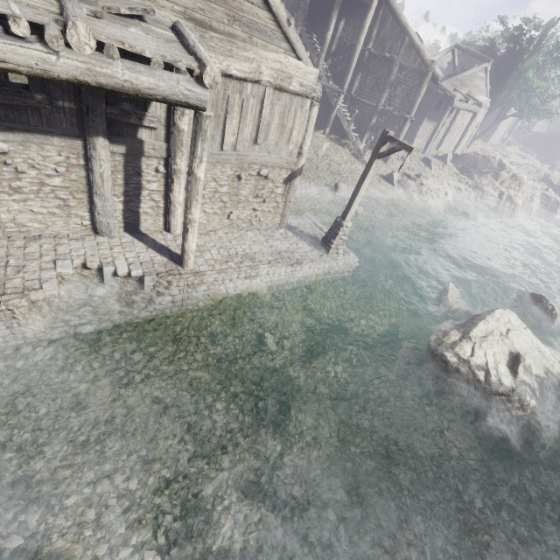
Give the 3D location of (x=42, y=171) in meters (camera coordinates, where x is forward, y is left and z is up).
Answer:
(7.28, 6.18, 2.83)

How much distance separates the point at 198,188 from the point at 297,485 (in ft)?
24.9

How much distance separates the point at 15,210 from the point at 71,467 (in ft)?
21.7

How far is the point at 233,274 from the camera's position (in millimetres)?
9289

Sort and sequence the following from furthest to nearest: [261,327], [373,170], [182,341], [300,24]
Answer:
[300,24] > [373,170] > [261,327] > [182,341]

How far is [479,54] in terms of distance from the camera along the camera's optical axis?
27047mm

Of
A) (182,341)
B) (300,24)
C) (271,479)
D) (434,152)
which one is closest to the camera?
(271,479)

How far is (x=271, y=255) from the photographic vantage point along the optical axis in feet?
36.1

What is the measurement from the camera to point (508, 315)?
11438 millimetres

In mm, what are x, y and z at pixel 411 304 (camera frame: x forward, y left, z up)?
(12805, -6022, -1140)

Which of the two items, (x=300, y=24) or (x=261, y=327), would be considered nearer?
(x=261, y=327)

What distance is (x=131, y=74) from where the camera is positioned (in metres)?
5.26

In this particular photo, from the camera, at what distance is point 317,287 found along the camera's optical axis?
11.8 metres

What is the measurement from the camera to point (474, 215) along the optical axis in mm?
23250

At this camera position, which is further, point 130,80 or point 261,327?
point 261,327

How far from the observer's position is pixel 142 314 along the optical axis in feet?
27.6

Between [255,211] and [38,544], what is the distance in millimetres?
10655

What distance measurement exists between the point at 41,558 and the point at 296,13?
2789 centimetres

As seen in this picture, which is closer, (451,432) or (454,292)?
(451,432)

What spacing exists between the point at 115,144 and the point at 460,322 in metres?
13.1

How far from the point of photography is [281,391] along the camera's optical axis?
26.3 ft

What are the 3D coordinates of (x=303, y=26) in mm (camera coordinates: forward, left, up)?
(19578, -1621, 17712)

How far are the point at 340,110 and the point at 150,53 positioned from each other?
1919 cm
